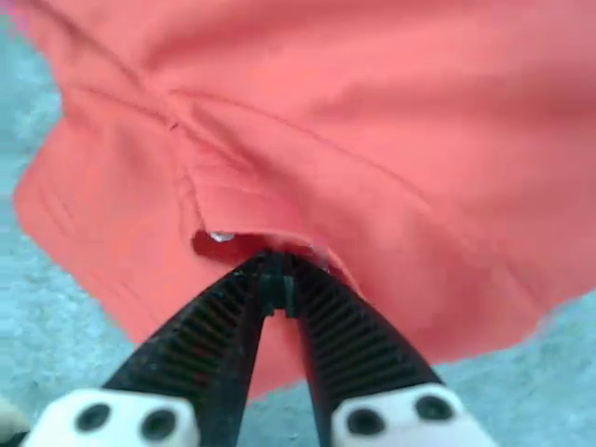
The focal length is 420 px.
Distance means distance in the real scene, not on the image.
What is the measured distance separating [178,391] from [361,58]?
0.098 m

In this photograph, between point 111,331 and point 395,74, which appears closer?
point 395,74

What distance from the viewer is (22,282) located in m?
0.144

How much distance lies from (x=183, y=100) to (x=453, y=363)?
145mm

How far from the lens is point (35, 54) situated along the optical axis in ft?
0.383

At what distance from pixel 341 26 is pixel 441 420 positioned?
9.9cm

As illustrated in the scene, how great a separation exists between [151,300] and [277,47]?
93 millimetres

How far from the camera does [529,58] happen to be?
12.4cm

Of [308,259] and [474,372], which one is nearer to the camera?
[308,259]

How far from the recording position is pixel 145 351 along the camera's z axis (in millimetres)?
91

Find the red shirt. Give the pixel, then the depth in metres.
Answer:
[372,140], 0.132 metres

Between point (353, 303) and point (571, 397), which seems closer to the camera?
point (353, 303)

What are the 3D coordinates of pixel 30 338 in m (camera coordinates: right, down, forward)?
(-0.095, 0.044, 0.153)

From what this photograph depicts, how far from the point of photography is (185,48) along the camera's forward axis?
4.51 inches

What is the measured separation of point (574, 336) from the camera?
0.173 meters

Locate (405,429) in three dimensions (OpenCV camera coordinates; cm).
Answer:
(1.9, 3.6, 7.1)

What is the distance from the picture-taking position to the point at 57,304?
14.8 centimetres

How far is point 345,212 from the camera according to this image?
0.457 feet
